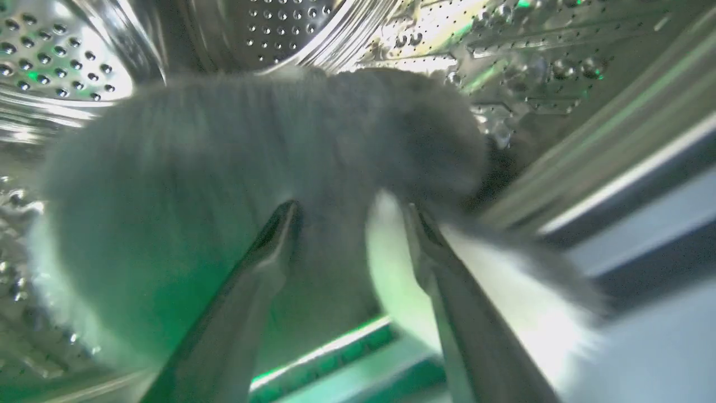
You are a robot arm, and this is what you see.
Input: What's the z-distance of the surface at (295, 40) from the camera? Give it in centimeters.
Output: 32 cm.
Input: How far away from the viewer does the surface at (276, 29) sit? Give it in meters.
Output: 0.30 m.
